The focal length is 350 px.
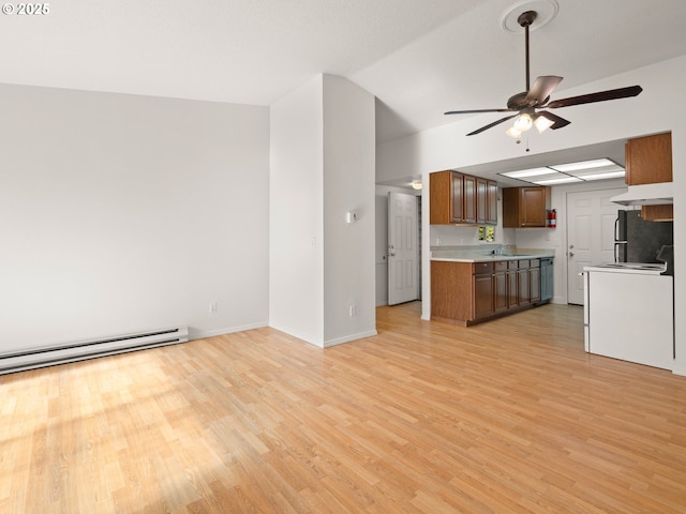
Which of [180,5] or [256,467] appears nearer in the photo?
[256,467]

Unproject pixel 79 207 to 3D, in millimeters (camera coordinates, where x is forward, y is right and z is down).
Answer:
(3816, -2879, -545)

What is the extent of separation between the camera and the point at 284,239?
473 cm

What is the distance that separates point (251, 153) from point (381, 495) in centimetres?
440

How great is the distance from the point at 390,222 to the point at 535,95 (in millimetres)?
4165

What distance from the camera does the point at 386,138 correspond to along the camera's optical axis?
5.92 meters

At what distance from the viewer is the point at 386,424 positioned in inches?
92.8

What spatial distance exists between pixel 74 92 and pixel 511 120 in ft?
16.5

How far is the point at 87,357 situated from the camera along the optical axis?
3789 millimetres

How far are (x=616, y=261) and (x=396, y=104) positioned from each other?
12.3 feet

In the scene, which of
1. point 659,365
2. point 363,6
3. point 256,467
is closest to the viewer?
point 256,467

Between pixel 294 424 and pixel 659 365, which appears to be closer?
pixel 294 424

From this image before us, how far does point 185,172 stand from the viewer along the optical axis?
14.5ft

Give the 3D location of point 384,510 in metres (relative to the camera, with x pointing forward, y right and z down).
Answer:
(1.60, 0.19, 1.17)

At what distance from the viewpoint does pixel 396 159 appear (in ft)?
19.4

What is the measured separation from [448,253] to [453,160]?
1.58m

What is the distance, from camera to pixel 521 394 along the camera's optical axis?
2.80 meters

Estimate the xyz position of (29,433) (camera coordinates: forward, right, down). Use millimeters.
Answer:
(2322, -2087, 1174)

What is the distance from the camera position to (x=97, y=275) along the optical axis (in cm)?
392

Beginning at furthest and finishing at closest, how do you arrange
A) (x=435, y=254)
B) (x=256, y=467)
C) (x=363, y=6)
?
(x=435, y=254), (x=363, y=6), (x=256, y=467)

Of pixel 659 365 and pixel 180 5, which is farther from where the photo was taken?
pixel 659 365

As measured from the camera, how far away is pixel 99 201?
3.91 meters

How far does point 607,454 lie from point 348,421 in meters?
1.54
